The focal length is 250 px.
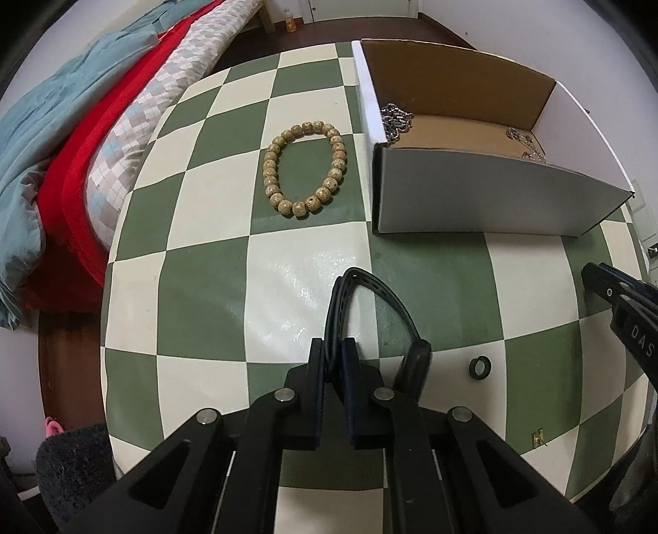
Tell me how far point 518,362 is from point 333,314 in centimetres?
11.6

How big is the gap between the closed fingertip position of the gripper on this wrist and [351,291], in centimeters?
3.1

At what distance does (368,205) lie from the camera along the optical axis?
15.4cm

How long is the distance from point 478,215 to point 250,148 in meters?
0.178

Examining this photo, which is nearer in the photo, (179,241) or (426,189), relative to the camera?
(426,189)

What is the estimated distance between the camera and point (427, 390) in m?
0.119

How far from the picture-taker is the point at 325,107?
0.618 ft

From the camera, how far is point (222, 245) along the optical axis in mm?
159

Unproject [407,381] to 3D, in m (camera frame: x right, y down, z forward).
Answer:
(0.035, 0.047, 0.106)

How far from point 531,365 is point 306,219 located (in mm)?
172

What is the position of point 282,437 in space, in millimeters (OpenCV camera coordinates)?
(-14, 46, 62)

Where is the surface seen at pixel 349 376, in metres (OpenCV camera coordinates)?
(0.007, 0.037, 0.089)

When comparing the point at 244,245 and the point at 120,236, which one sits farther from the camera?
the point at 120,236

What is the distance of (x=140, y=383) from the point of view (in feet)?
0.453

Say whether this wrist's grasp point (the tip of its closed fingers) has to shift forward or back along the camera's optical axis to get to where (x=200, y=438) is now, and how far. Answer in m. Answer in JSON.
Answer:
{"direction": "back", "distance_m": 0.078}

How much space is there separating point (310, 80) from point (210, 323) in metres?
0.252

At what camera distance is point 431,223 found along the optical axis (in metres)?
0.133

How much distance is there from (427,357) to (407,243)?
0.223 feet

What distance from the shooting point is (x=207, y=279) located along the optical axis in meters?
0.154

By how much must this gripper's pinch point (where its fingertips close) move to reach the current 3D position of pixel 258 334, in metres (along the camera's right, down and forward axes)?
(-0.042, -0.002, 0.009)

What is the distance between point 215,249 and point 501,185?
0.174 metres

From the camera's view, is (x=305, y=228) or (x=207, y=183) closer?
(x=305, y=228)

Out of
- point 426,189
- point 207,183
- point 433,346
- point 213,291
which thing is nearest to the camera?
point 426,189

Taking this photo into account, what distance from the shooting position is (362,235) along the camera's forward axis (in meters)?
0.149

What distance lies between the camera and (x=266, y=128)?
0.189 m

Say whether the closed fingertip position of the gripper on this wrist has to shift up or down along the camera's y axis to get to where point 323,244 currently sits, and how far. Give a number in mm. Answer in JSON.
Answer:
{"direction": "up", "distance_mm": 55}

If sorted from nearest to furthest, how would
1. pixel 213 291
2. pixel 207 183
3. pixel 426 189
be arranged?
pixel 426 189
pixel 213 291
pixel 207 183
